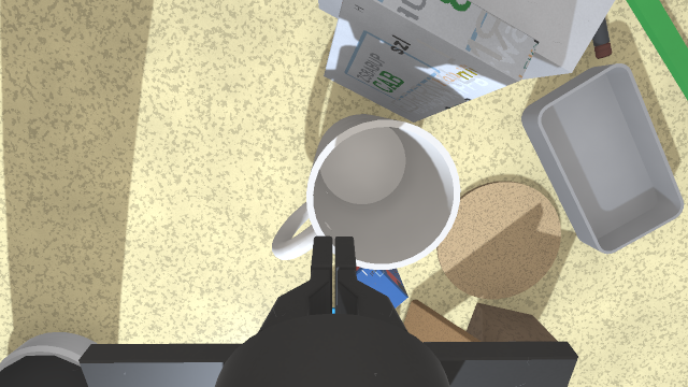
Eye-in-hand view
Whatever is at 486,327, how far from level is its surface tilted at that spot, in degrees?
90°
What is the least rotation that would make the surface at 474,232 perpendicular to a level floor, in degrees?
90°
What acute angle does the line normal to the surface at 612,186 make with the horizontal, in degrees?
90°
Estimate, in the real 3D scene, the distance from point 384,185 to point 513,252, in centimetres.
11.7 centimetres
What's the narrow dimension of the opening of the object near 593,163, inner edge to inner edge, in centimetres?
6.4 centimetres
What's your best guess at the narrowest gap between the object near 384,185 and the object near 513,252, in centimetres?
4.2 centimetres
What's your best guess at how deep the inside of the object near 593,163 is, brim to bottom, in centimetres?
2.0 centimetres
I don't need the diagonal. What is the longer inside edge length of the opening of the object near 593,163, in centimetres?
12.1 centimetres
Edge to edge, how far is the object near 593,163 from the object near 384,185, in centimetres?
8.6 centimetres
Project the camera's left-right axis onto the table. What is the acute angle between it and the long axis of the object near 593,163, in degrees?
58°
